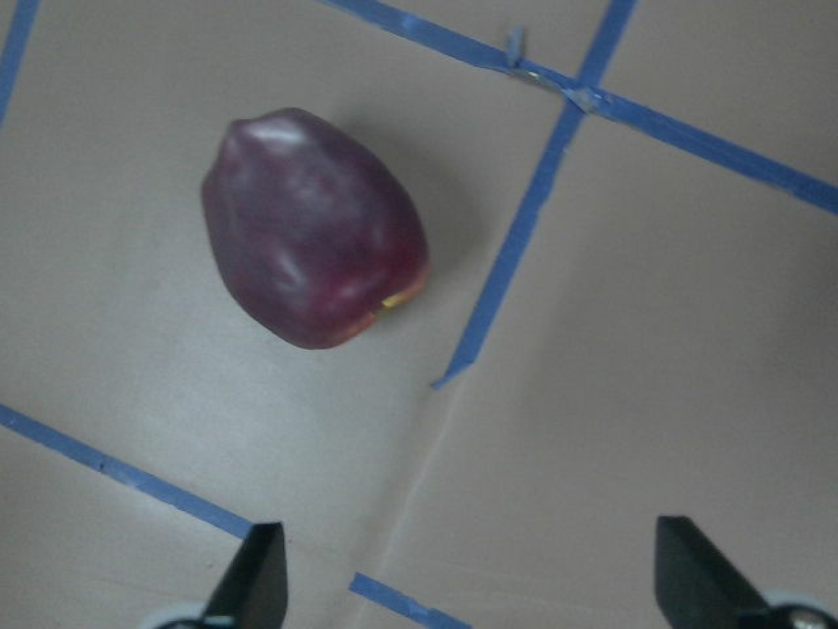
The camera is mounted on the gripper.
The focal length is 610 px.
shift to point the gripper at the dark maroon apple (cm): 5 left, 8 up
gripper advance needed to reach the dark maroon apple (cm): 7
